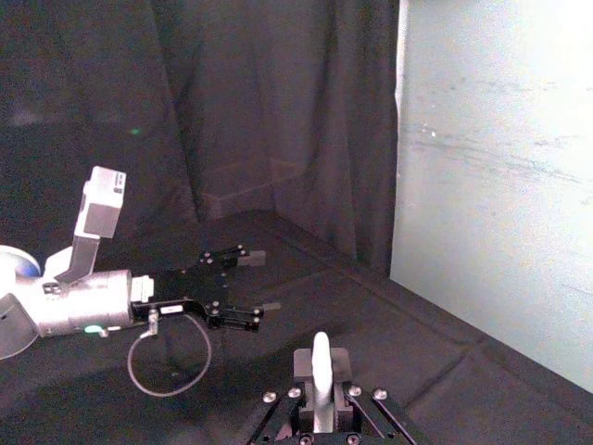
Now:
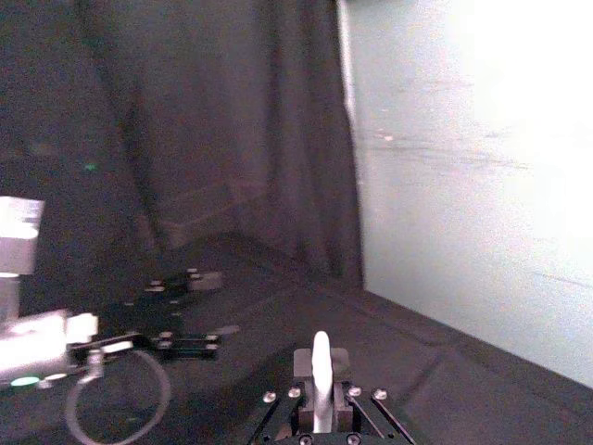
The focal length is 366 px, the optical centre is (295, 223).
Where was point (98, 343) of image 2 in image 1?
[155, 304]
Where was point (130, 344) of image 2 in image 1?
[181, 308]
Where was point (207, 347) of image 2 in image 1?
[251, 319]
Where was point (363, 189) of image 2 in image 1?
[400, 182]
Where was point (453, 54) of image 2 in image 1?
[513, 55]
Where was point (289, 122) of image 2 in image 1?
[335, 109]
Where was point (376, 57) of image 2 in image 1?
[432, 50]
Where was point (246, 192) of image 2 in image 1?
[286, 173]
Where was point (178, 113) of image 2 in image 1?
[229, 91]
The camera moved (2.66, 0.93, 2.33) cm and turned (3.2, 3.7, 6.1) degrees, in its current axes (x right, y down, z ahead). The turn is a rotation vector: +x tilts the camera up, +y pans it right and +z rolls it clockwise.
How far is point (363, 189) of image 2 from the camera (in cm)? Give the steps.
Match in image 1: (400, 182)
Lens distortion: small
Without the rotation = (400, 182) rotated by (-3.2, -3.7, -6.1) degrees = (371, 194)
Shift in x = 371 − 363 = 8 px, too small to triangulate
Estimated depth ≈ 91.8 cm
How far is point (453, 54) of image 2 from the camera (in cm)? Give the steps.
Match in image 1: (513, 55)
Lens distortion: small
Without the rotation = (513, 55) rotated by (-3.2, -3.7, -6.1) degrees = (461, 65)
Shift in y = 65 − 54 = 11 px
Pixels from centre = 65 − 223 = -158 px
Depth = (focal length × move down − pixels from centre × move ahead) ÷ shift = (366 × 0.93 − (-158) × 2.33) ÷ 11 = (340.38 − (-368.14)) ÷ 11 = 708.52 ÷ 11 = 64.4 cm
